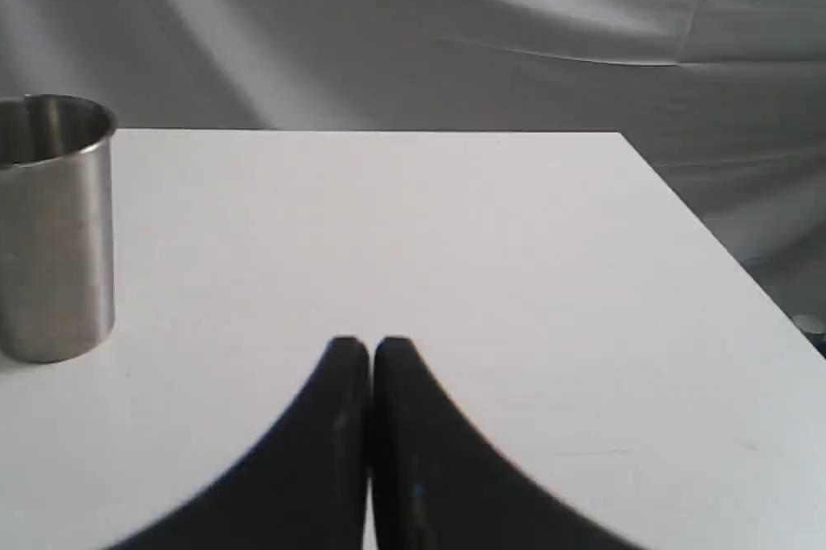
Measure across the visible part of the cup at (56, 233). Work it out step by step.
Real size ≈ 13.3 cm
Edges: (0, 100), (102, 340)
Size in the image = √((102 − 0)² + (340 − 100)²) = 261 px
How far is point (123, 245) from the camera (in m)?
0.48
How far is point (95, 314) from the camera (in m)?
0.39
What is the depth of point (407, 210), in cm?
55.8
